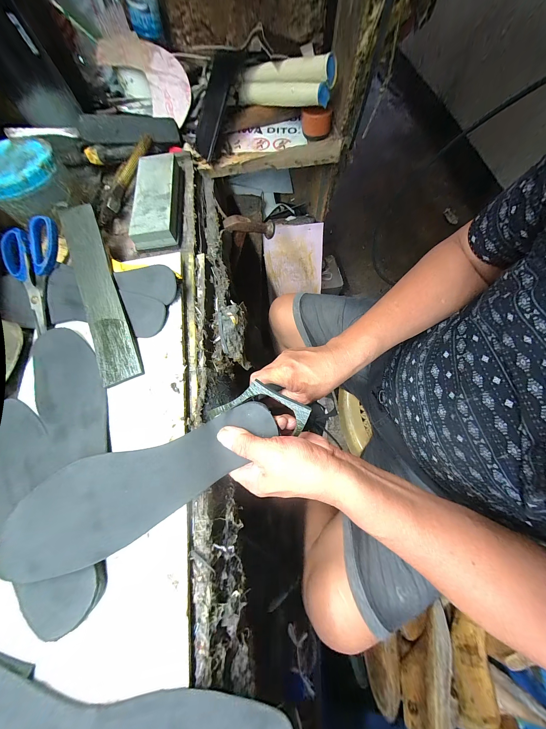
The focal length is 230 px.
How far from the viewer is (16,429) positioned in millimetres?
261

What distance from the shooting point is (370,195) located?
146.5 centimetres

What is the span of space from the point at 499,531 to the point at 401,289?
0.941 ft

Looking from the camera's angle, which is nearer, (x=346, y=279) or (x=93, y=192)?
(x=93, y=192)

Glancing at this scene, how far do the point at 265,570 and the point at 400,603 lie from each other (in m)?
0.373

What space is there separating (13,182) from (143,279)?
18.3 centimetres

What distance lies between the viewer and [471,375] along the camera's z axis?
0.254m

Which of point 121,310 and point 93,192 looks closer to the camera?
point 121,310

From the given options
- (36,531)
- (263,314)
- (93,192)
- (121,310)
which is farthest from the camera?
(263,314)

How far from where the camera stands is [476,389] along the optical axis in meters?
0.251

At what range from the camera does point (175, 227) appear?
0.359 m

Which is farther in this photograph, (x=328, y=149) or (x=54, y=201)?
(x=328, y=149)

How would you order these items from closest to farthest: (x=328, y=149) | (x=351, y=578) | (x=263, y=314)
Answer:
(x=351, y=578) < (x=328, y=149) < (x=263, y=314)

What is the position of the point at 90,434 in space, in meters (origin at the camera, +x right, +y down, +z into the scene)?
(-0.196, 0.075, 0.249)

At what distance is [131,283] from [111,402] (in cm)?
15.5

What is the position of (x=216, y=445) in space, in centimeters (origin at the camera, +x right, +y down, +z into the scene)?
(-6.3, 9.0, 25.8)

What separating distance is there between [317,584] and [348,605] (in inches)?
2.14

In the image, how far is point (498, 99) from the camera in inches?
39.17

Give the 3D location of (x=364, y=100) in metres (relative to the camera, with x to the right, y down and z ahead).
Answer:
(0.160, -0.460, 0.405)

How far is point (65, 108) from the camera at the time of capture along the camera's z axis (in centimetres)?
37.0

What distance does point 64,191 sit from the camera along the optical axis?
0.319m

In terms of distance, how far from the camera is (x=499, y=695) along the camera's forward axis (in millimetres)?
495

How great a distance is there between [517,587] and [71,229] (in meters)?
0.615
